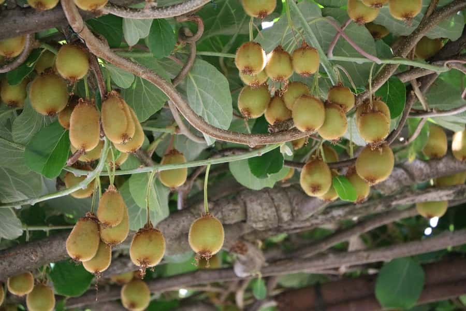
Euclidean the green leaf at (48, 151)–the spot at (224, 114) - 25.1 cm.
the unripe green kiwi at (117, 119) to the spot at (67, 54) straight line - 9.6 cm.
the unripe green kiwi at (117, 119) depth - 103.5 cm.
